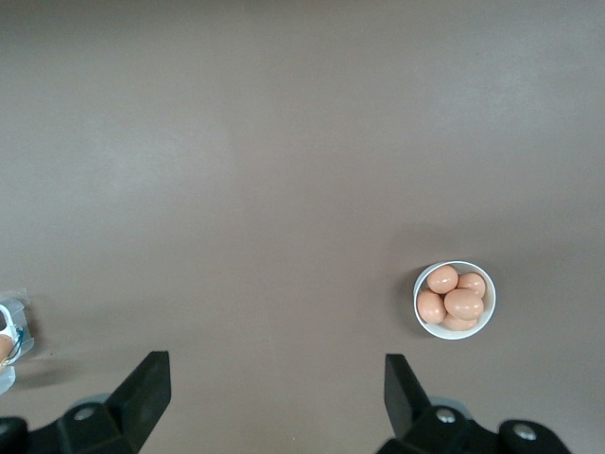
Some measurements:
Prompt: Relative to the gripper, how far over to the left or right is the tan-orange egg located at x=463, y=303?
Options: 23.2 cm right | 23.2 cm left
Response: 23.2 cm right

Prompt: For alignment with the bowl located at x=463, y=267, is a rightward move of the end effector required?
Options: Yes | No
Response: Yes

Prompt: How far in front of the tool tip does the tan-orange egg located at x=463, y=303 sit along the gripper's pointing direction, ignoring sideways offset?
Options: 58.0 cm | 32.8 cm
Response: 32.8 cm

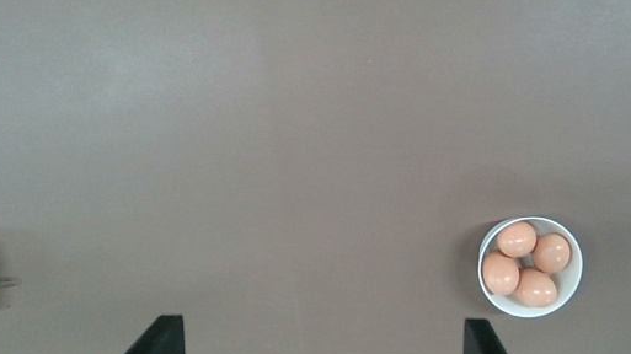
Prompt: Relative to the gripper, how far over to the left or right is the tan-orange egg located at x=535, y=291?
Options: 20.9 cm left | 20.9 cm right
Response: 20.9 cm right

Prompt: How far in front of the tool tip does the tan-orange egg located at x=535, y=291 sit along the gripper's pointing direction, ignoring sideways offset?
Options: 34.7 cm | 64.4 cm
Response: 34.7 cm

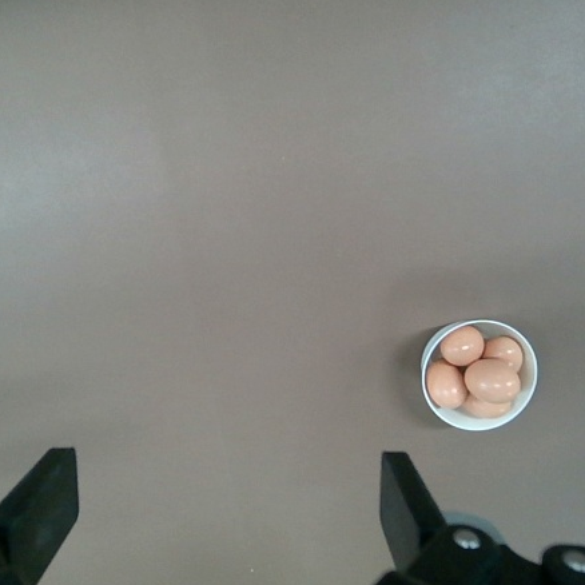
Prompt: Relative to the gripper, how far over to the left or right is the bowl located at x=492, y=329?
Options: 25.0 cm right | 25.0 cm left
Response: 25.0 cm right

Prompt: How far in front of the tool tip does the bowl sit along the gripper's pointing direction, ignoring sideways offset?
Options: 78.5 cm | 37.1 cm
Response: 37.1 cm

